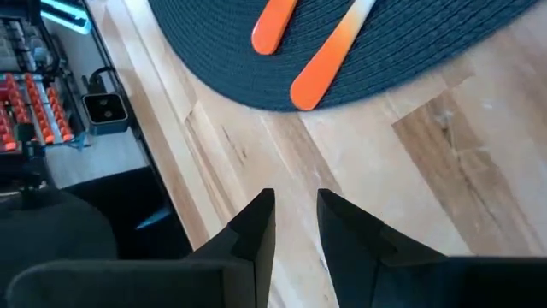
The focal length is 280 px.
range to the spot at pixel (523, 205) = 110 mm.
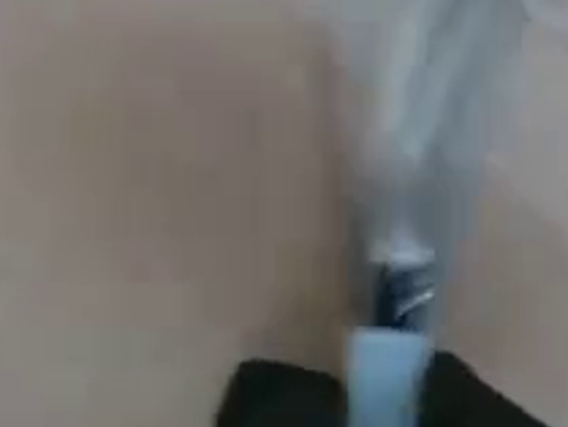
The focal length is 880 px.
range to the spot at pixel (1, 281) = 80 mm.
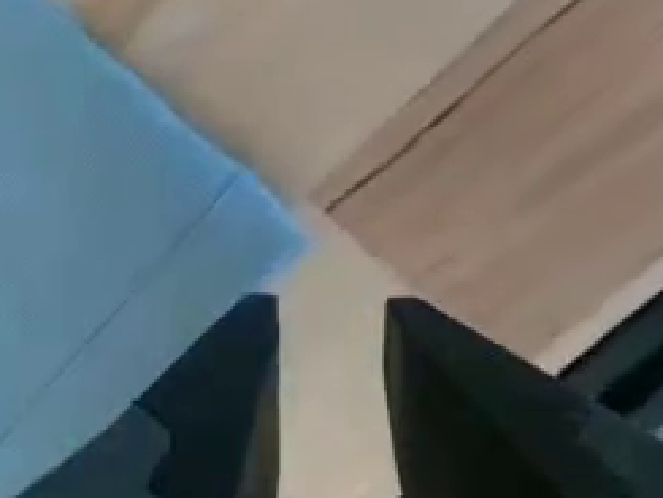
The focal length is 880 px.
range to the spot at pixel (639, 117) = 128 mm.
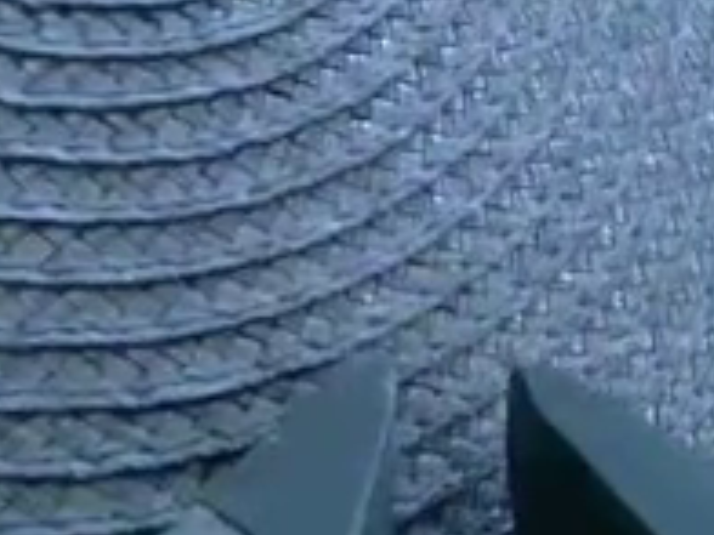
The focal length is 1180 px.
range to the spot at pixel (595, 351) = 122 mm.
